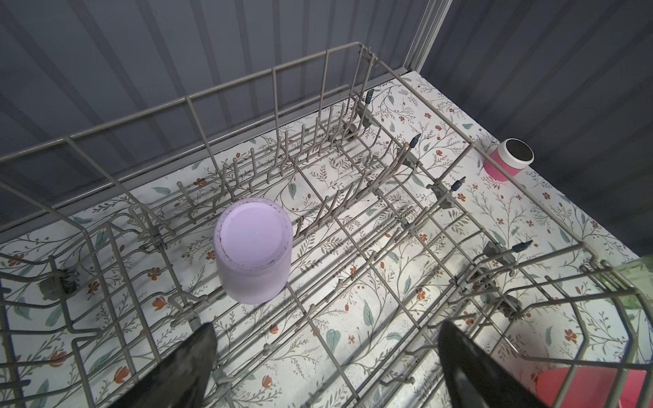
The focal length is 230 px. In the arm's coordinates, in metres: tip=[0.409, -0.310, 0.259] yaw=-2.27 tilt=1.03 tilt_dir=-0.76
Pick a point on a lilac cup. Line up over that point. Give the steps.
Lilac cup: pixel (252, 235)
Where the gripper would land: (305, 350)
Offset right in the picture ≈ -0.049 m
Offset up in the picture ≈ 0.068 m
Picture right, in the arm's axes = (cos(yaw), sin(yaw)) = (cos(-2.27), sin(-2.27)) = (-0.644, -0.765)
Picture up, in the arm's axes = (-sin(yaw), cos(yaw)) = (0.765, -0.644)
Move = offset right * picture right + offset up * picture up = -0.049 * (-0.644, -0.765) + 0.068 * (0.765, -0.644) = (0.084, -0.006) m
Target = tip + move = (0.409, -0.310) + (0.084, -0.006) = (0.493, -0.316) m
Distance to move = sqrt(0.084^2 + (-0.006)^2) = 0.084 m
Already lined up (within 0.02 m)? 0.084 >= 0.02, so no
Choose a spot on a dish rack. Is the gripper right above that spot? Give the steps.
Dish rack: pixel (304, 146)
Where the gripper would land: (305, 350)
Offset right in the picture ≈ -0.016 m
Offset up in the picture ≈ 0.329 m
Picture right, in the arm's axes = (cos(yaw), sin(yaw)) = (cos(-2.27), sin(-2.27)) = (-0.644, -0.765)
Picture up, in the arm's axes = (-sin(yaw), cos(yaw)) = (0.765, -0.644)
Move = offset right * picture right + offset up * picture up = -0.016 * (-0.644, -0.765) + 0.329 * (0.765, -0.644) = (0.262, -0.200) m
Target = tip + move = (0.409, -0.310) + (0.262, -0.200) = (0.671, -0.510) m
Distance to move = sqrt(0.262^2 + (-0.200)^2) = 0.330 m
Lined up (within 0.02 m)? 0.330 >= 0.02, so no
